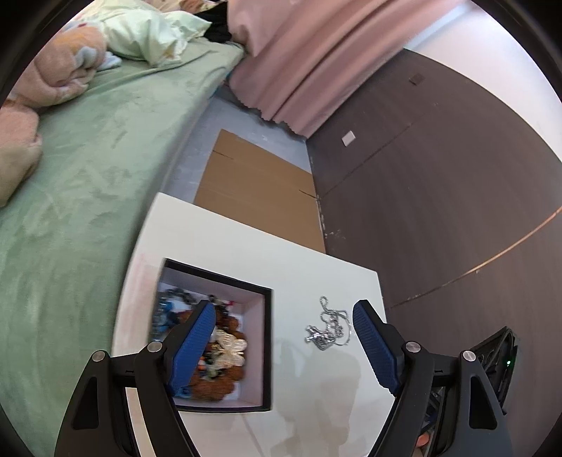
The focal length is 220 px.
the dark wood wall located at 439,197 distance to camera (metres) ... 0.642
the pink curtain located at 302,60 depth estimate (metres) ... 0.974
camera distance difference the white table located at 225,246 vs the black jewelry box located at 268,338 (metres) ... 0.079
